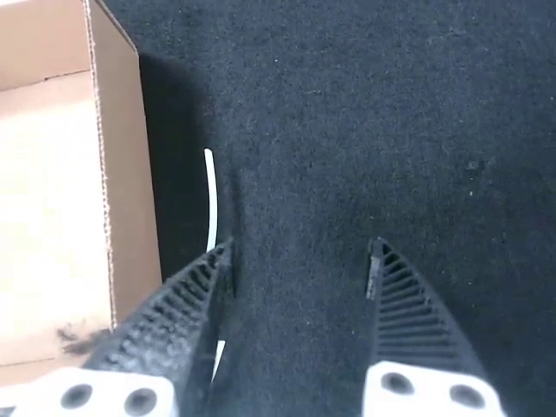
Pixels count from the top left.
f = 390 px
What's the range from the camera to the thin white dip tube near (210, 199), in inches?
~7.2 inches
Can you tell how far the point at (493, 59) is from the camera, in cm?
~18.0 centimetres
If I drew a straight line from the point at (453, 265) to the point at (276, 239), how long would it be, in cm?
~7.6 centimetres
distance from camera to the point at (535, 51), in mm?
~179 millimetres
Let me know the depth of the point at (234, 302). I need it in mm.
~174 millimetres
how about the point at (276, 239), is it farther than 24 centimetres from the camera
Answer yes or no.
No
